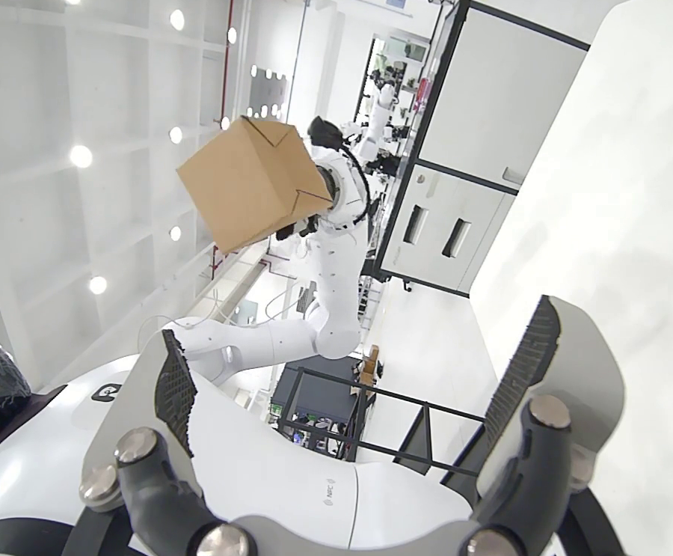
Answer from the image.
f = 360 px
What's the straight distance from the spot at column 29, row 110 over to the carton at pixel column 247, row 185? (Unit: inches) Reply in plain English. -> Straight-line distance, the spot at column 29, row 110 to the carton at pixel column 247, row 185: 191.6 in.
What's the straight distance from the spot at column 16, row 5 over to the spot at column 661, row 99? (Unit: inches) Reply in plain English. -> Straight-line distance, the spot at column 16, row 5 to the spot at column 661, row 99: 202.4 in.
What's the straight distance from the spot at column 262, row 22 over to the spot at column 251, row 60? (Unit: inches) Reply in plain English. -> Straight-line distance, the spot at column 262, row 22 to the spot at column 251, row 60: 24.7 in.
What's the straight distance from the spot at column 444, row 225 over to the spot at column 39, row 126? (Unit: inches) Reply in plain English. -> Straight-line distance, the spot at column 444, row 225 to the spot at column 39, row 126: 180.9 in.
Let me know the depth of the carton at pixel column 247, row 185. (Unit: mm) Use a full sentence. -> The range from the camera to the carton at pixel column 247, row 185 is 281 mm.
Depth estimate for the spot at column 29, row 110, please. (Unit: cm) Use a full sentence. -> The spot at column 29, row 110 lies at roughly 376.3 cm from the camera.
